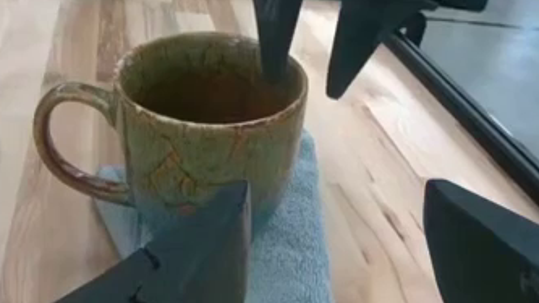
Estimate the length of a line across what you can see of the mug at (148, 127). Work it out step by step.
Actual span ~ 14.0 cm
Edges: (34, 122), (299, 135)
Span in the image = sqrt((299 - 34)**2 + (135 - 122)**2) = 265 px
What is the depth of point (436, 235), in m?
0.10
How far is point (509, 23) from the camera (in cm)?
409.4
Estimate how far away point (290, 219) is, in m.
0.34
